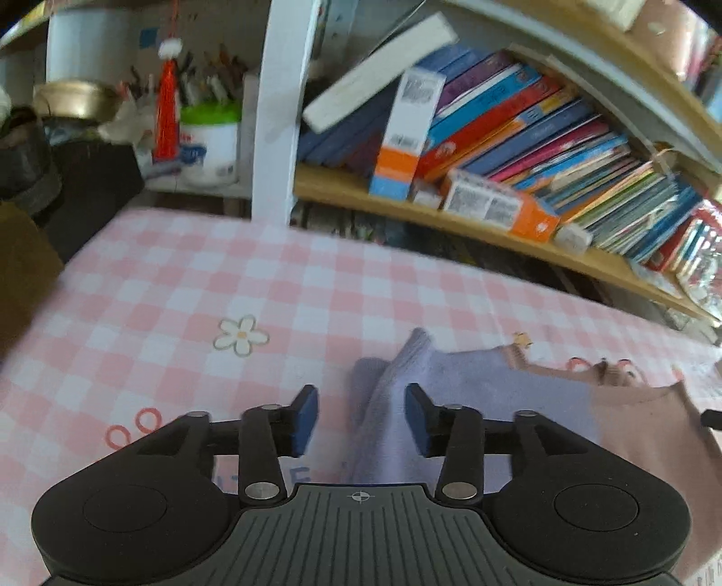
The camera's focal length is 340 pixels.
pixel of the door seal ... Not in frame
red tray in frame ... False
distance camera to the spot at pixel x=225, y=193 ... 0.388 m
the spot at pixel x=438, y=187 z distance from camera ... 0.362 m
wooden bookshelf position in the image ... x=451, y=221
